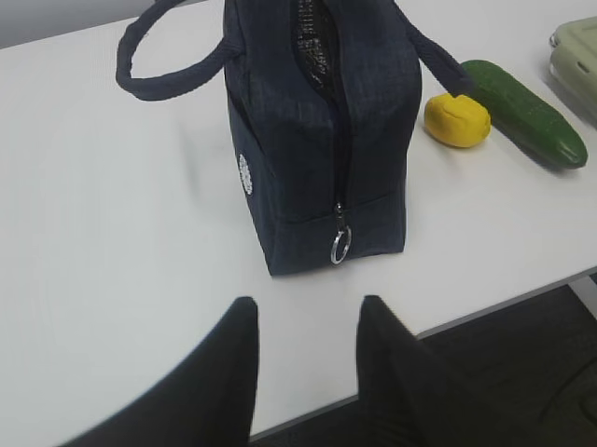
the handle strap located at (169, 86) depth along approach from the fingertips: 17 cm
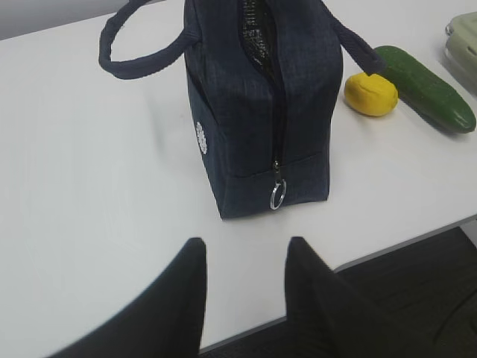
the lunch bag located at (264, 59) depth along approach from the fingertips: 16 cm
